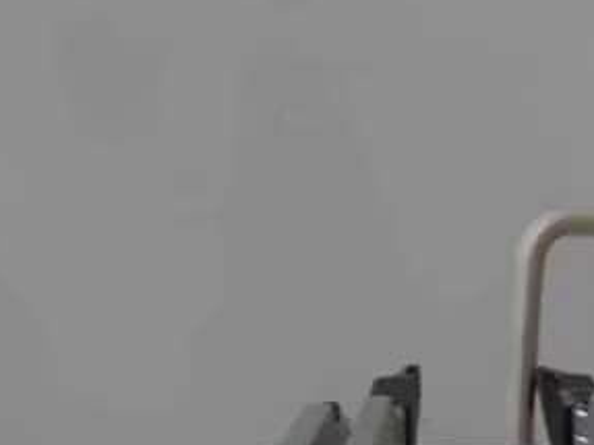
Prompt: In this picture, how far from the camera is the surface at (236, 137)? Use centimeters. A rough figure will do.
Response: The surface at (236, 137) lies at roughly 56 cm from the camera.

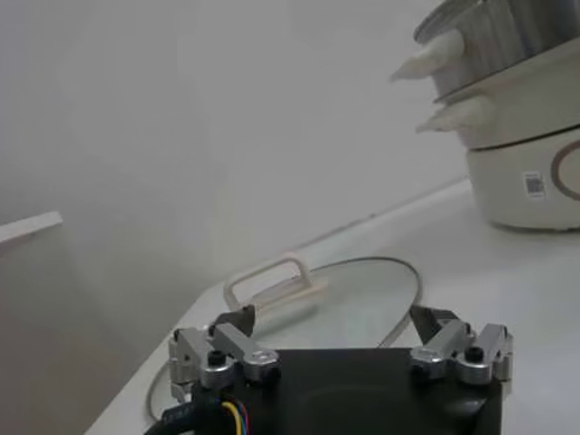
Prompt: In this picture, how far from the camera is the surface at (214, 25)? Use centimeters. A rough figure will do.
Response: The surface at (214, 25) lies at roughly 68 cm from the camera.

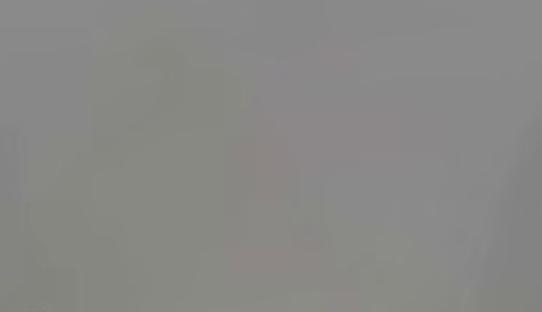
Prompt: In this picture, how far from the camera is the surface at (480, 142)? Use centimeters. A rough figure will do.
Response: The surface at (480, 142) lies at roughly 65 cm from the camera.

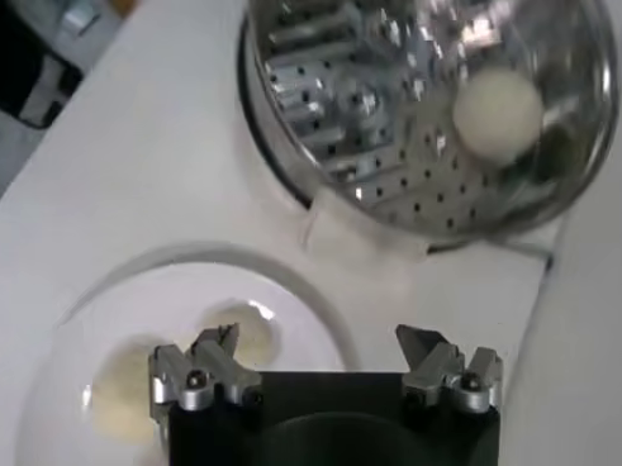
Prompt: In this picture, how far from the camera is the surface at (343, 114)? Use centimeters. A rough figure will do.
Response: The surface at (343, 114) lies at roughly 34 cm from the camera.

